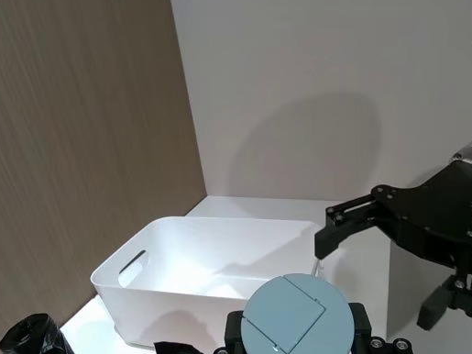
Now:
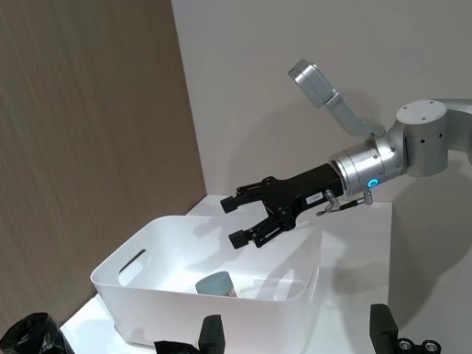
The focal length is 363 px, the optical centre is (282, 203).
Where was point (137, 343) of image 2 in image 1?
[136, 344]
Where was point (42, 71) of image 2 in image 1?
[42, 73]
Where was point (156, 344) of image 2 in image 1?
[156, 345]
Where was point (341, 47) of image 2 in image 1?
[340, 48]
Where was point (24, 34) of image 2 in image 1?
[24, 35]
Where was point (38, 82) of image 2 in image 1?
[39, 83]
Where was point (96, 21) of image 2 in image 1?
[96, 22]
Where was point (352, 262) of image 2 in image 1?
[352, 263]
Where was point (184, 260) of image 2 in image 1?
[185, 261]
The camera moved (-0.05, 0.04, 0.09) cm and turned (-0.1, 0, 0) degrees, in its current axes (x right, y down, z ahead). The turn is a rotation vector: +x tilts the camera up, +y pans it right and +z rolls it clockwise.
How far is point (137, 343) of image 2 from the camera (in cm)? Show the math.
In image 1: (136, 344)
Lens distortion: small
Corrected for the turn = (136, 344) rotated by (0.1, 0, 0) degrees = (136, 343)
Disparity in x = 136 - 137 = -1 px, too small to triangulate
Depth ~ 52.3 cm
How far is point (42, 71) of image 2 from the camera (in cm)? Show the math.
In image 1: (42, 73)
Lens distortion: small
Corrected for the turn = (42, 73) rotated by (0.1, 0, 0) degrees = (42, 72)
Disparity in y = 72 - 71 = 1 px, too small to triangulate
Depth ~ 51.9 cm
